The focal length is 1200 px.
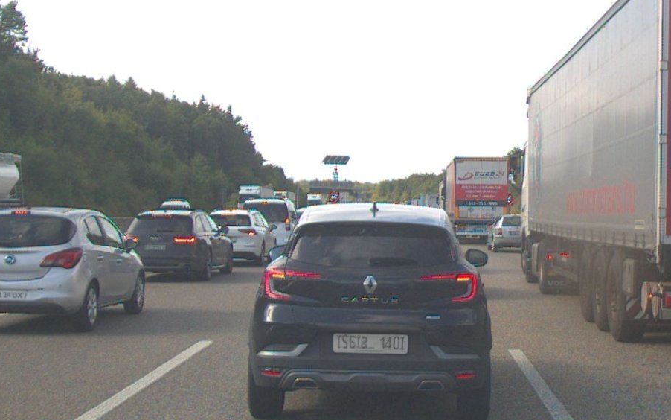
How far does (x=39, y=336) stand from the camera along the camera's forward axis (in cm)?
1486

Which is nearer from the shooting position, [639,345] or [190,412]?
[190,412]

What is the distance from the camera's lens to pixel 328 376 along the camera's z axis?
832 centimetres

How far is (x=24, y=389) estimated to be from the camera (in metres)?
10.5

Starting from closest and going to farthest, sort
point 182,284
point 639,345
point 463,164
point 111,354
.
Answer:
1. point 111,354
2. point 639,345
3. point 182,284
4. point 463,164

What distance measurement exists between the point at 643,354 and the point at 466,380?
526 cm

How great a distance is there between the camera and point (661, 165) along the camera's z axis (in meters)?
11.6

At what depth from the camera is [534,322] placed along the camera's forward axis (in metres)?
16.7

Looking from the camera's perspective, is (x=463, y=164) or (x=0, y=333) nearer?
(x=0, y=333)

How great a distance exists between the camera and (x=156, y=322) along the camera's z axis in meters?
16.6

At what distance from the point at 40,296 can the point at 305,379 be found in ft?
23.1

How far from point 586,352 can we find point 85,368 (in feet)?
17.2

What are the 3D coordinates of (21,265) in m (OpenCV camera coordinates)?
(-3.69, 0.63, 14.70)

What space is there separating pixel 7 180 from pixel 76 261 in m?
43.8

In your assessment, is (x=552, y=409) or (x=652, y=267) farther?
(x=652, y=267)

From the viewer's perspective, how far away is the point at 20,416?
9064mm

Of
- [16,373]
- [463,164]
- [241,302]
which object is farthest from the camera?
[463,164]

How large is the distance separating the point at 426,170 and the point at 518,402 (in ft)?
154

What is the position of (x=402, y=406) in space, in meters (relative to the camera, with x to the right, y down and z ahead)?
(0.50, 1.42, 9.10)

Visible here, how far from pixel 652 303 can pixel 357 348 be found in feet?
17.7

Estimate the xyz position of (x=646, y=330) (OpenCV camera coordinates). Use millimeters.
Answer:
(3708, 1372, 14080)

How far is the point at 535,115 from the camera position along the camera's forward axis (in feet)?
79.0

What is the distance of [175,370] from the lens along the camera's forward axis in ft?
38.4
